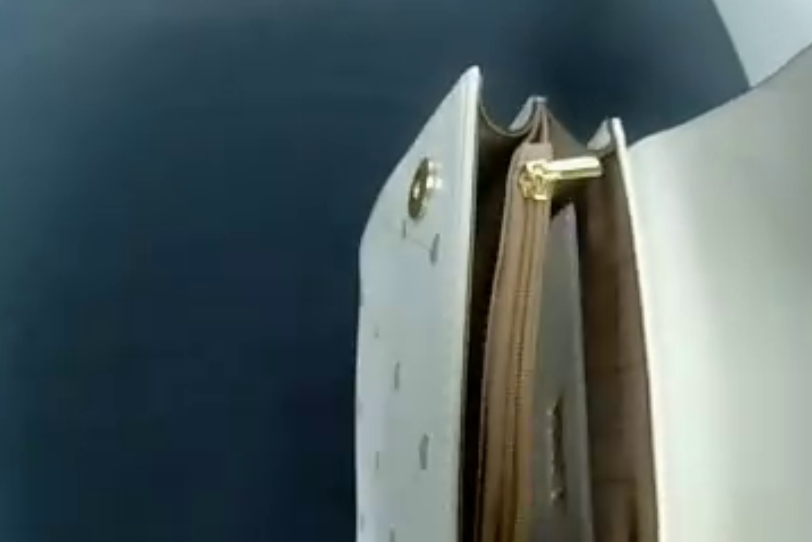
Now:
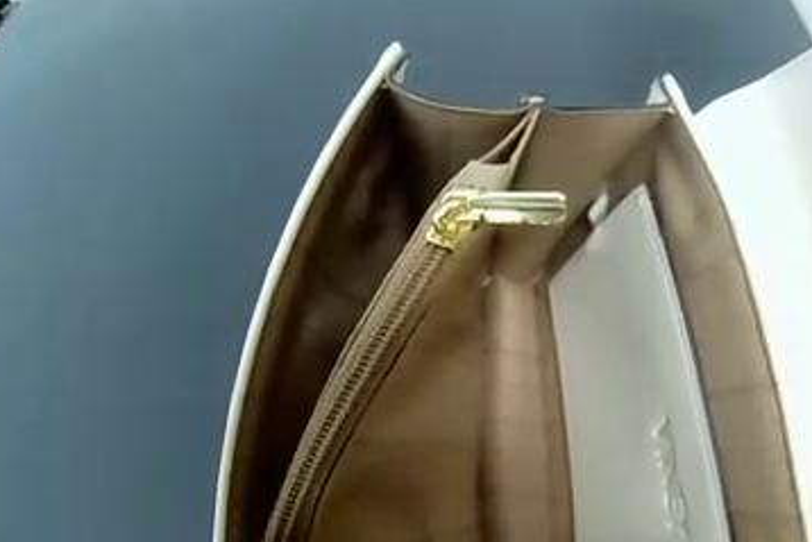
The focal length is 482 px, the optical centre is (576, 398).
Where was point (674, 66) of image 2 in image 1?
[614, 103]
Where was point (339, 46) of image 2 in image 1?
[310, 74]
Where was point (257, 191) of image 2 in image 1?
[236, 215]
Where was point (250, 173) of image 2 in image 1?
[229, 196]
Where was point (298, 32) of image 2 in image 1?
[271, 56]
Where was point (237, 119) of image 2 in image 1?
[214, 141]
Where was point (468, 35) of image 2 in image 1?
[429, 69]
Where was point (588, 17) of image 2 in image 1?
[539, 53]
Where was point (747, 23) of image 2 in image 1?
[685, 58]
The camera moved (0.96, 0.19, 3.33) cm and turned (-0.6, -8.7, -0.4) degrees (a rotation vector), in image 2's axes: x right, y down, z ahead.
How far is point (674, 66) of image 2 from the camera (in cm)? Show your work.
Match in image 1: (614, 103)
Lens distortion: too large to triangulate
Depth by eye ≈ 25.3 cm
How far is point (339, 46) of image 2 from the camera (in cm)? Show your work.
Match in image 1: (310, 74)
Lens distortion: too large to triangulate
Depth by eye ≈ 19.3 cm
